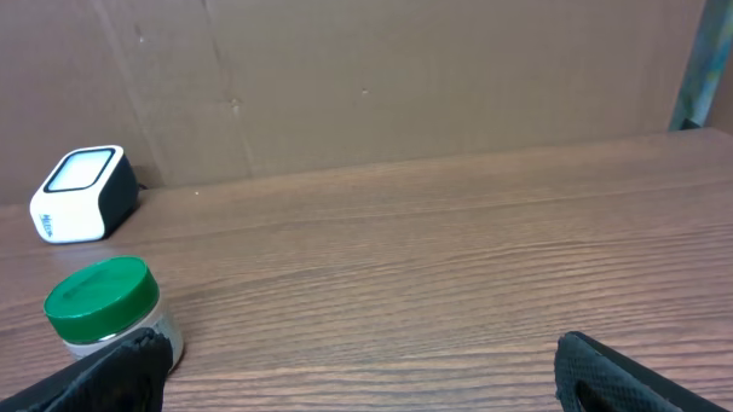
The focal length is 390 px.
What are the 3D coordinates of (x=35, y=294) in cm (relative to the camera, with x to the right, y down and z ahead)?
(-35.6, 9.5, 42.0)

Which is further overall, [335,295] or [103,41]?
[103,41]

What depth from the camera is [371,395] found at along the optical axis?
271 millimetres

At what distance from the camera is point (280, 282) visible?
1.283 ft

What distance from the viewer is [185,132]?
1.961ft

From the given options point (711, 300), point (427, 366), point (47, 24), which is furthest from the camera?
point (47, 24)

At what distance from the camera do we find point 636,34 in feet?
1.79

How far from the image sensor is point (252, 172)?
2.069 feet

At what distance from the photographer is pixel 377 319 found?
13.06 inches

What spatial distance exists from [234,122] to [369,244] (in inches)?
12.15

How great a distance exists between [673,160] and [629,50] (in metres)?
0.17

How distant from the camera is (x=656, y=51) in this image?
0.56m

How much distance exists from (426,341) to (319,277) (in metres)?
0.13

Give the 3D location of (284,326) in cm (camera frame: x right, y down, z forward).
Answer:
(-7.0, 10.4, 33.7)

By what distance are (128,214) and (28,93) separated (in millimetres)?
229

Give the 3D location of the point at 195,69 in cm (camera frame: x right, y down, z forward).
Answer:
(-24.1, -19.3, 55.3)

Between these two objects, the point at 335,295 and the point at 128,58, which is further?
the point at 128,58

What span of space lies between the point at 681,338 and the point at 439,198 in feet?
0.93

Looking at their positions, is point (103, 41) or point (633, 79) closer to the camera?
point (103, 41)

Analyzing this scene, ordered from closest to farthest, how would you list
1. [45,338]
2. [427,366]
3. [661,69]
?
[427,366]
[45,338]
[661,69]

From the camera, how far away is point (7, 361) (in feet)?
1.10

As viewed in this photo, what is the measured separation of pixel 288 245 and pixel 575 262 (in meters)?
0.30

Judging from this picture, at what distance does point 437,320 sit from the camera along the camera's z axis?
0.32 m
